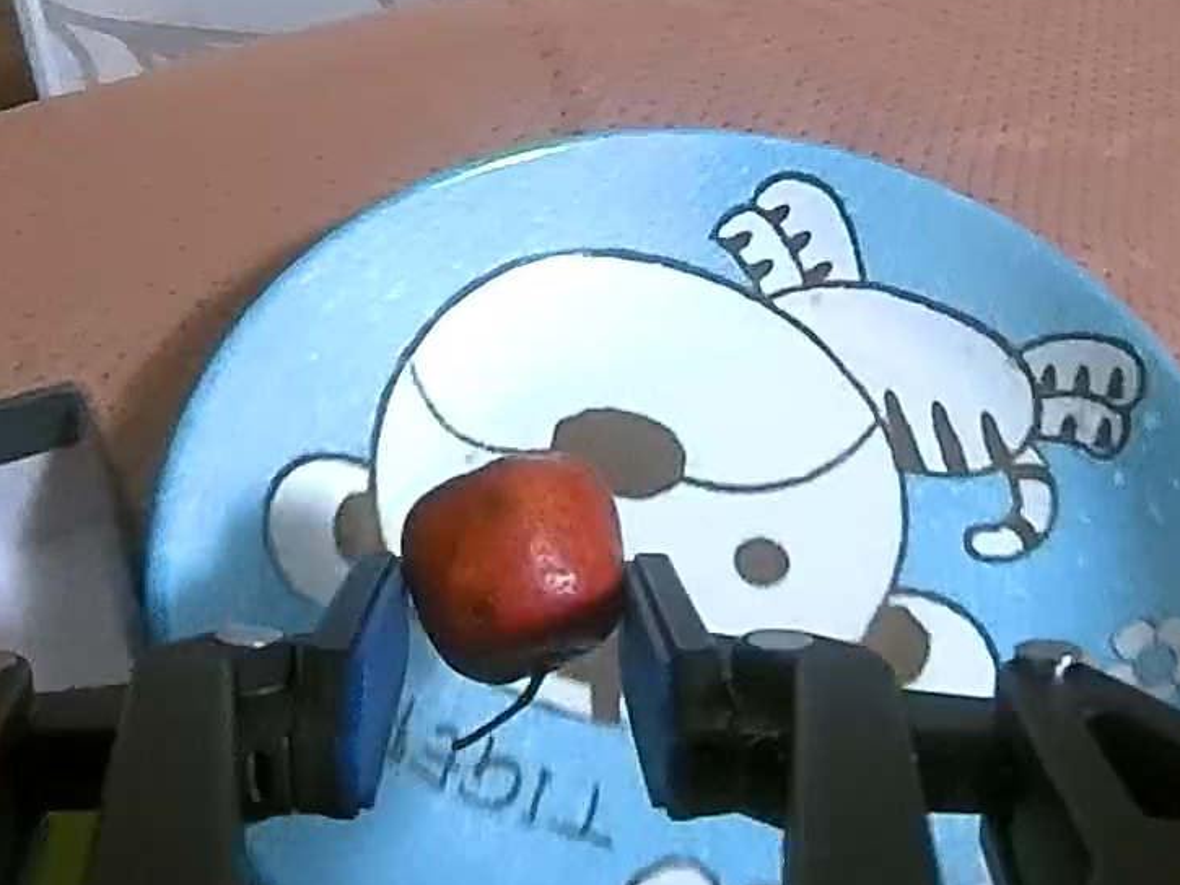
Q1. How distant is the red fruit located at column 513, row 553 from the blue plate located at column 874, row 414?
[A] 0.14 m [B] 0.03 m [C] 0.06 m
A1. A

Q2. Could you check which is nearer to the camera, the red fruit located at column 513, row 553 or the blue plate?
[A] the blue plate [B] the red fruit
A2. B

